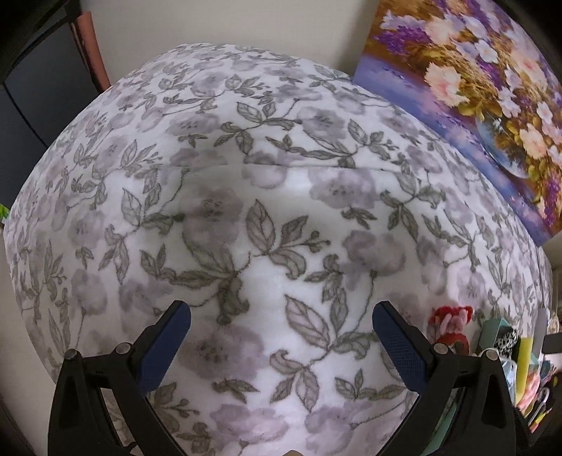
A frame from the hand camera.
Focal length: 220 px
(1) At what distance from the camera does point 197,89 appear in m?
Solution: 0.269m
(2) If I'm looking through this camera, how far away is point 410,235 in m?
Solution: 0.204m
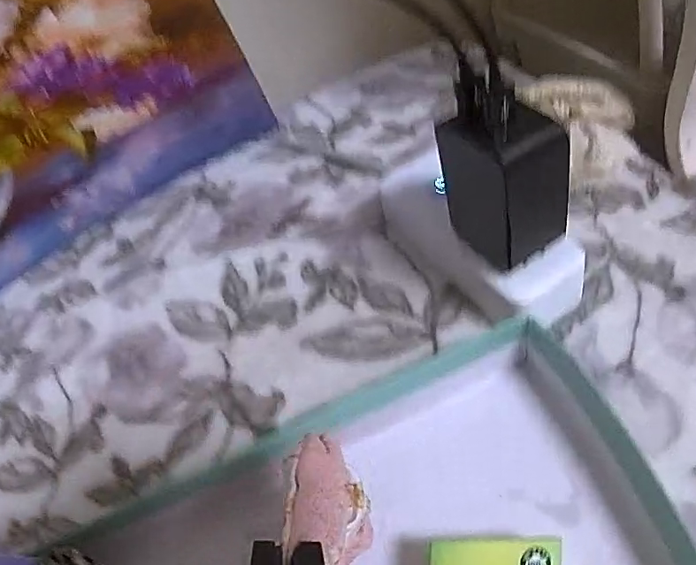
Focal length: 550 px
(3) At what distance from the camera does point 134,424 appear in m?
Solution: 0.268m
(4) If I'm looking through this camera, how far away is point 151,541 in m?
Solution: 0.216m
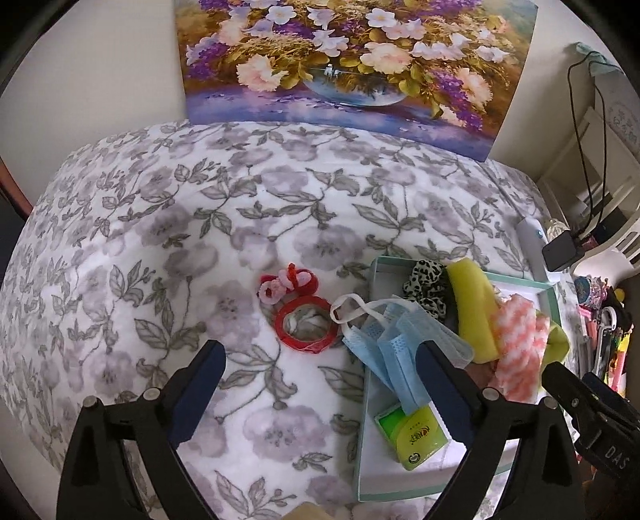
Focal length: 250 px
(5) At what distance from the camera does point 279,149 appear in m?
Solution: 0.339m
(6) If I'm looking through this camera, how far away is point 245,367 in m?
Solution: 0.212m
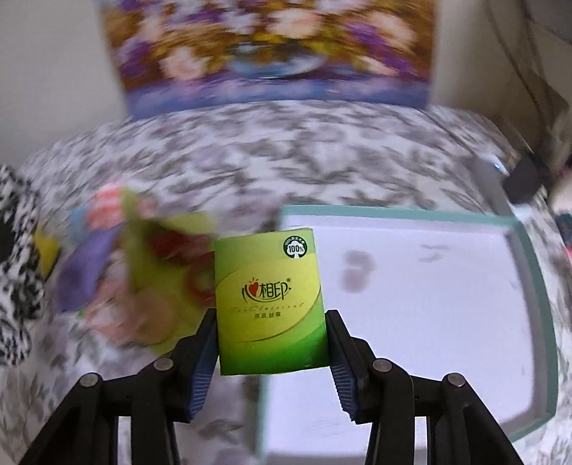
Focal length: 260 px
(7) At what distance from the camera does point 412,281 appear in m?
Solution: 0.222m
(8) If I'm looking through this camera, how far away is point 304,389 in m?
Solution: 0.178m
